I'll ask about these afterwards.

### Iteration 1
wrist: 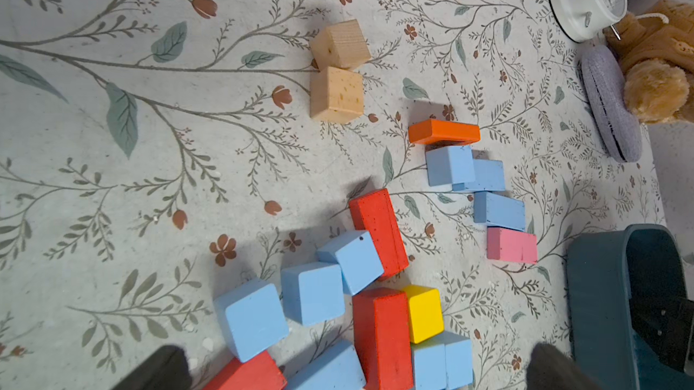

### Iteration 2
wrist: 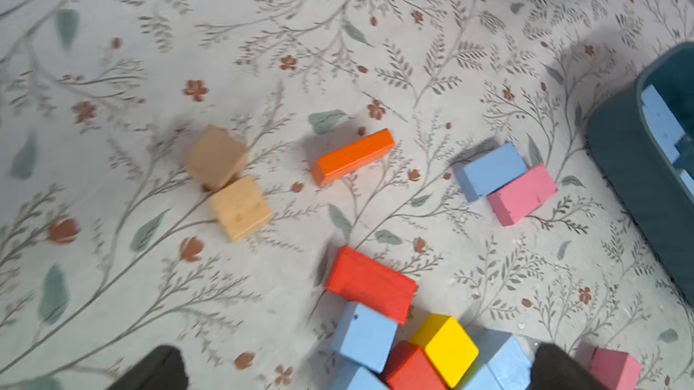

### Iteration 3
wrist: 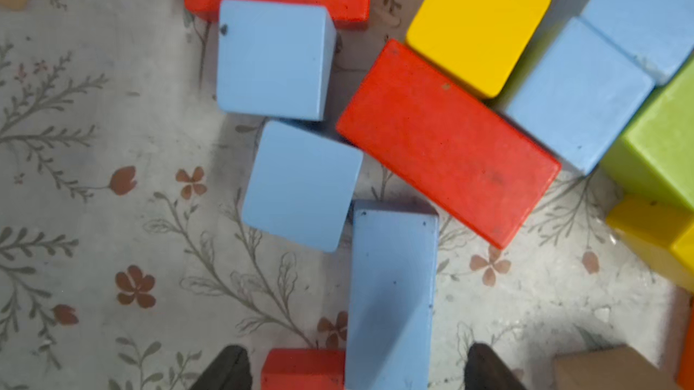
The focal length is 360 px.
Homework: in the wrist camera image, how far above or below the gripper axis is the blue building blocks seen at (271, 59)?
up 6.5 cm
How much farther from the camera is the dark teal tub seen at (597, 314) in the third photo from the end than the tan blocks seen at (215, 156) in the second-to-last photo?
14.7 cm
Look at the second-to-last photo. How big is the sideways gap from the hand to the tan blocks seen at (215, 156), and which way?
left 9.8 cm
